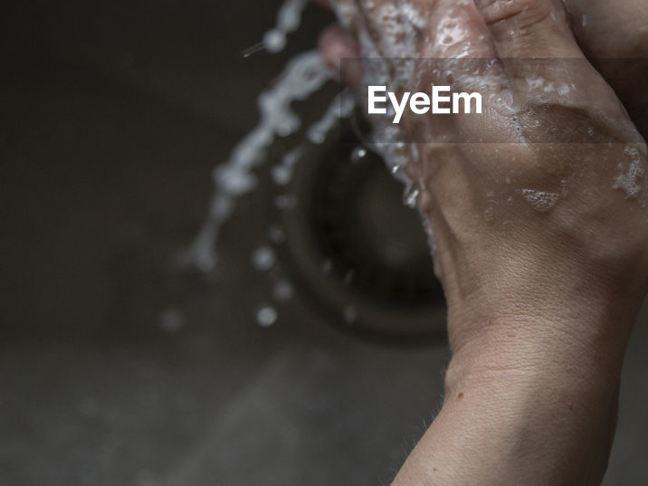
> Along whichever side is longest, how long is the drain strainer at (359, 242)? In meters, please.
It's 0.100 meters long.
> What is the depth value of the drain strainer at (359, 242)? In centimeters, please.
It's about 62.4 centimeters away.
